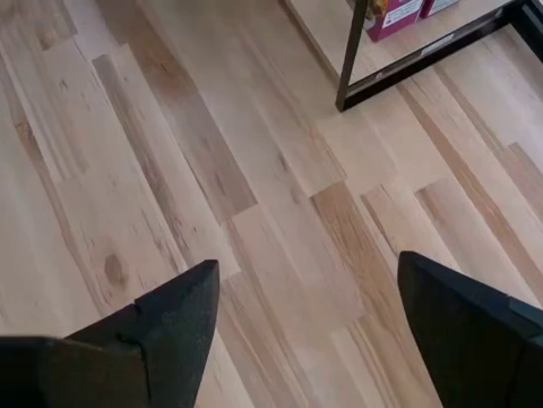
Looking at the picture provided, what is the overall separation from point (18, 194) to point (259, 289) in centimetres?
26.7

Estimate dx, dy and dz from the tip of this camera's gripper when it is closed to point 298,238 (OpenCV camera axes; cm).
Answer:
(1.3, 1.4, 23.8)

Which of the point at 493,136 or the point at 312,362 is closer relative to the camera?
the point at 312,362

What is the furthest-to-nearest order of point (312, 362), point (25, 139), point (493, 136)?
point (25, 139)
point (493, 136)
point (312, 362)

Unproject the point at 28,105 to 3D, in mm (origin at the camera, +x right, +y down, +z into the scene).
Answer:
(-263, -106, 397)

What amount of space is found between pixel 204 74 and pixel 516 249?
35.0 cm

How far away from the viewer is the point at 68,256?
359 mm

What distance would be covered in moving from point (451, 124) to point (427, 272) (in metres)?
0.32

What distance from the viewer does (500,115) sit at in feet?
1.17

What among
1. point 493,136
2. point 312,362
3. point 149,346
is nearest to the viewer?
point 149,346

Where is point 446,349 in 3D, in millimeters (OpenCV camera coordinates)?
(39, 32, 80)

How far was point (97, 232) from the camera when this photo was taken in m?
0.36

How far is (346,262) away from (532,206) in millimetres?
180

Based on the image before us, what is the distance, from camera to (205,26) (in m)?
0.40

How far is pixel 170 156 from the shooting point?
37.3 centimetres

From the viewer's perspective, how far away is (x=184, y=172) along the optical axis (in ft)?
1.21

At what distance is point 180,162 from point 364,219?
0.623 feet

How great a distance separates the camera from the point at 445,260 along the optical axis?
0.33m

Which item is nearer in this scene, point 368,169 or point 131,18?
point 368,169

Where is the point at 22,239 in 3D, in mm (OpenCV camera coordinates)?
(-249, 36, 366)

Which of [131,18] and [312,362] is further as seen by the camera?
[131,18]

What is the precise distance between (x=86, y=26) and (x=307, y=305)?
1.265 feet

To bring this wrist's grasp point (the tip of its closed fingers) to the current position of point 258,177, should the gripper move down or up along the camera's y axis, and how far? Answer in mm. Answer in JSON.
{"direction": "up", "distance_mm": 45}

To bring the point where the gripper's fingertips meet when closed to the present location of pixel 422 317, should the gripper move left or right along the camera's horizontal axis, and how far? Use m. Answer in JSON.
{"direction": "right", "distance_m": 0.026}

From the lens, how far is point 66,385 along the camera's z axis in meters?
0.04

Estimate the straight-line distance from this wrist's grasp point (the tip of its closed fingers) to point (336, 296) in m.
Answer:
0.24

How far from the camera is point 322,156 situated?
1.186ft
